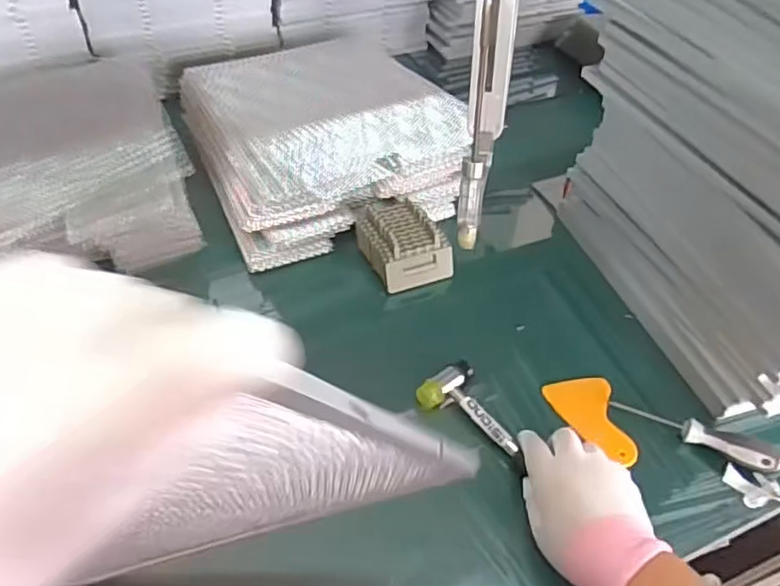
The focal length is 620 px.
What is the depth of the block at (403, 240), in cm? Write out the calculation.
Opposite edges: (357, 246), (451, 246)
Actual size ≈ 11.4 cm
Size in pixels = 451 - 357 = 94 px
Depth = focal length · actual size / size in pixels = 620 · 11.4 / 94 = 75.2 cm
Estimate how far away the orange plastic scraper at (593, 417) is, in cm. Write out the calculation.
Opposite edges: (549, 383), (632, 467)
Actual size ≈ 11.8 cm
Size in pixels = √((632 - 549)² + (467 - 383)²) = 118 px
Depth = focal length · actual size / size in pixels = 620 · 11.8 / 118 = 62.0 cm
